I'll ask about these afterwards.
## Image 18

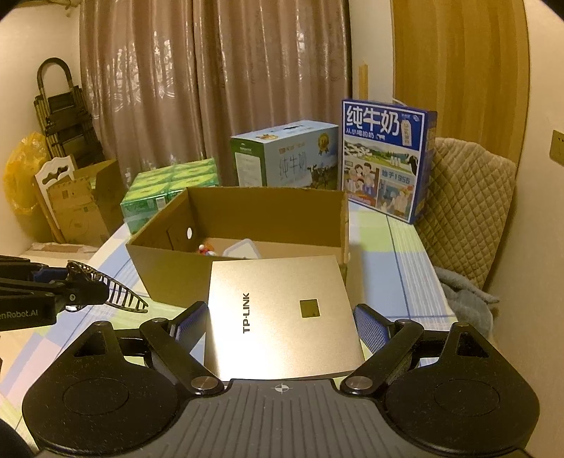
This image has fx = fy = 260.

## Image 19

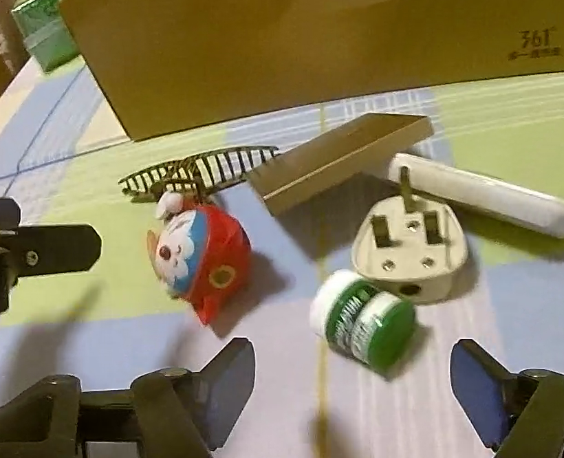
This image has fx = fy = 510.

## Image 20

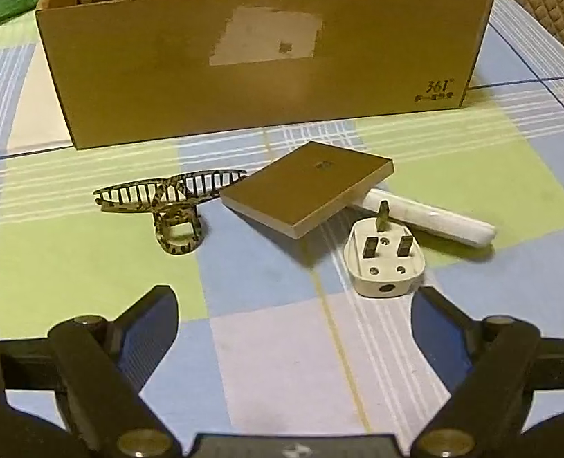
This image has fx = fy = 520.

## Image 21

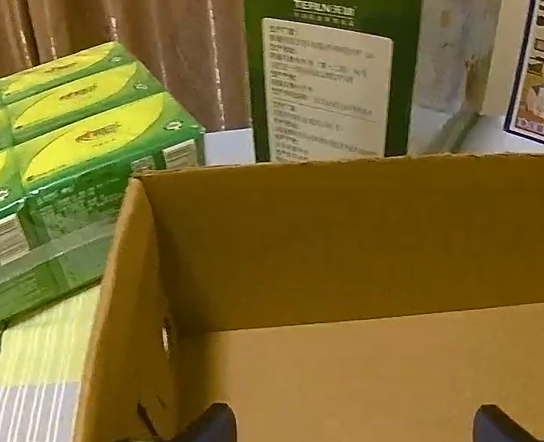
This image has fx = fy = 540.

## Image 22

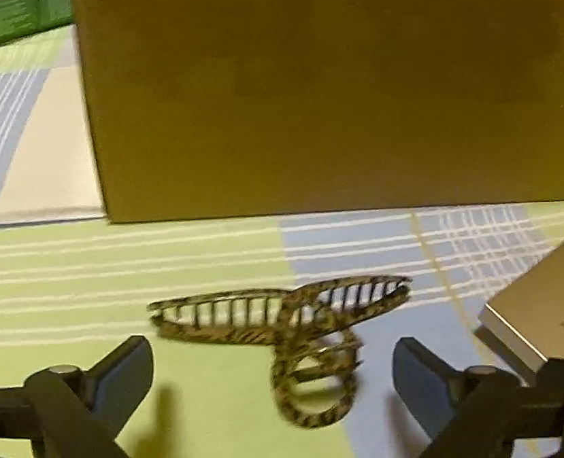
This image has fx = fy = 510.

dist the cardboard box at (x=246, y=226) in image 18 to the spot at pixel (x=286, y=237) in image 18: 8.6 centimetres
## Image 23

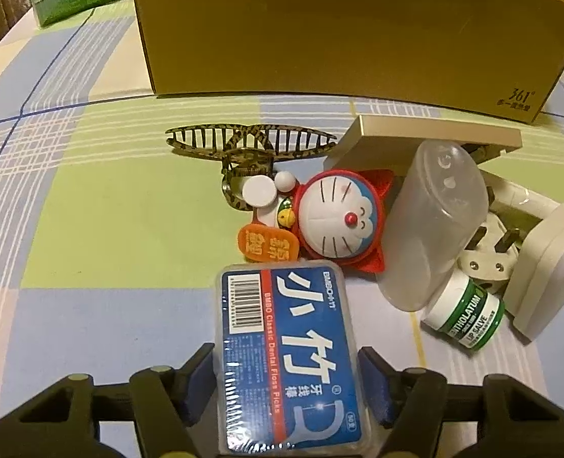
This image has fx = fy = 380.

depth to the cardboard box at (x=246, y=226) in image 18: 55.3 centimetres
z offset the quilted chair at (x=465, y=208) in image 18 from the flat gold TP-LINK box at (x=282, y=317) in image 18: 51.2 centimetres
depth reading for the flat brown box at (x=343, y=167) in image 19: 22.9 centimetres
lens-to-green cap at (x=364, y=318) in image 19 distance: 18.9 centimetres
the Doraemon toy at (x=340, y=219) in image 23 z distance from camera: 16.4 centimetres
